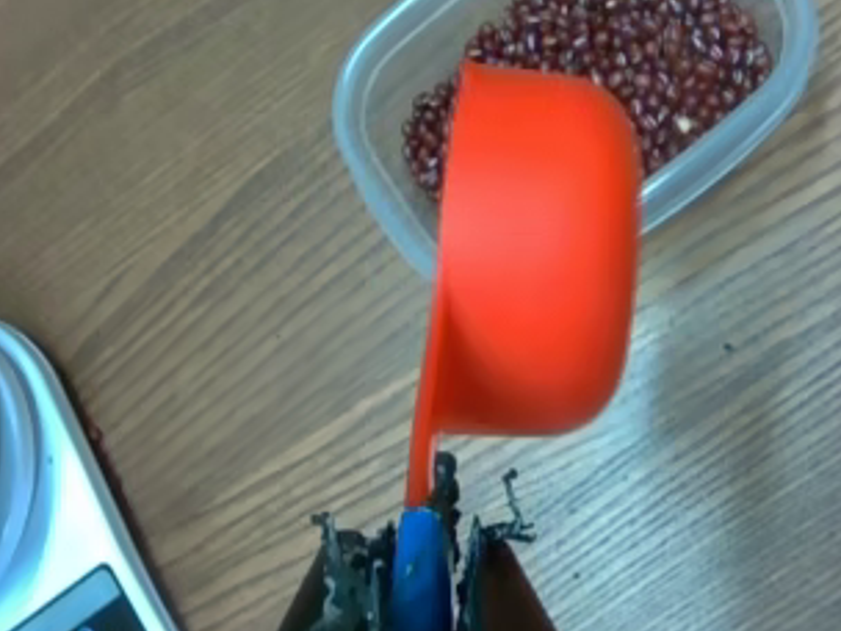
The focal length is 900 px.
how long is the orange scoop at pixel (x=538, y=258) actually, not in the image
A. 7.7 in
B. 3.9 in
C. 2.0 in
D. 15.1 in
C
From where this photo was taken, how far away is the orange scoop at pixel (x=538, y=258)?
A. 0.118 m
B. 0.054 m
A
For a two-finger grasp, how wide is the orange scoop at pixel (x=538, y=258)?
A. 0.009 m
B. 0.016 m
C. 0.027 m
C
